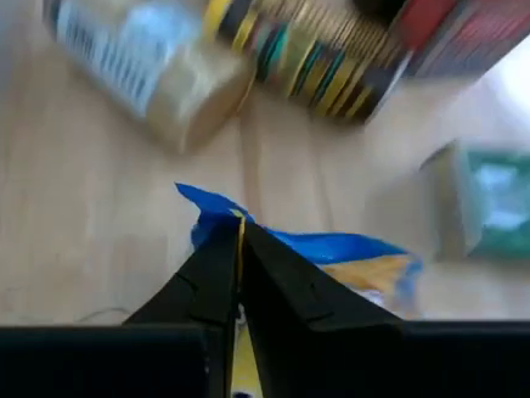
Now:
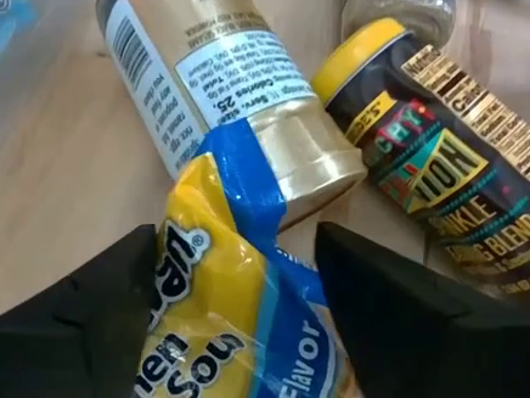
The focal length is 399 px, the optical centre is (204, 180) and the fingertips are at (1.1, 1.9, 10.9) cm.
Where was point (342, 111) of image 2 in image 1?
[229, 28]
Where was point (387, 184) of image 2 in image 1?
[268, 76]
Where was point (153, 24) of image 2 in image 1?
[97, 9]
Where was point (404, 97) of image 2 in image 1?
[260, 15]
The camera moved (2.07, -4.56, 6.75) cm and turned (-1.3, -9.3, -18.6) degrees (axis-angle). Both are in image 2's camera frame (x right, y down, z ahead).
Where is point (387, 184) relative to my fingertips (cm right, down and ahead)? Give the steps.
Match in image 1: (268, 76)
Lens distortion: small
Corrected for the turn = (268, 76) rotated by (1.3, 9.3, 18.6) degrees = (370, 99)
Parallax in y = 99 − 184 = -85 px
Pixels from centre = 99 − 180 = -81 px
Depth = (focal length × move down − pixels from centre × move ahead) ÷ parallax = (399 × (-4.56) − (-81) × 6.75) ÷ (-85) = (-1819.44 − (-546.75)) ÷ (-85) = -1272.69 ÷ (-85) = 15.0 cm
Right of the camera = (x − centre x) × depth ÷ focal length = (387 − 204) × 15.0 ÷ 399 = 6.9 cm
Down from the camera = (y − centre y) × depth ÷ focal length = (184 − 180) × 15.0 ÷ 399 = 0.2 cm
From the fingertips = (right, down, depth) − fingertips = (6.9, 0.2, 15.0) − (1.1, 1.9, 10.9) = (5.8, -1.7, 4.1) cm
Would the fingertips close on that exact spot? no
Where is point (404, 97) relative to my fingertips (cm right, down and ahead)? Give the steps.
Match in image 1: (260, 15)
Lens distortion: small
Corrected for the turn = (260, 15) rotated by (1.3, 9.3, 18.6) degrees = (383, 35)
Parallax in y = 35 − 97 = -62 px
Pixels from centre = 35 − 180 = -145 px
Depth = (focal length × move down − pixels from centre × move ahead) ÷ parallax = (399 × (-4.56) − (-145) × 6.75) ÷ (-62) = (-1819.44 − (-978.75)) ÷ (-62) = -840.69 ÷ (-62) = 13.6 cm
Right of the camera = (x − centre x) × depth ÷ focal length = (404 − 204) × 13.6 ÷ 399 = 6.8 cm
Down from the camera = (y − centre y) × depth ÷ focal length = (97 − 180) × 13.6 ÷ 399 = -2.8 cm
From the fingertips = (right, down, depth) − fingertips = (6.8, -2.8, 13.6) − (1.1, 1.9, 10.9) = (5.7, -4.7, 2.7) cm
Would the fingertips close on that exact spot? no
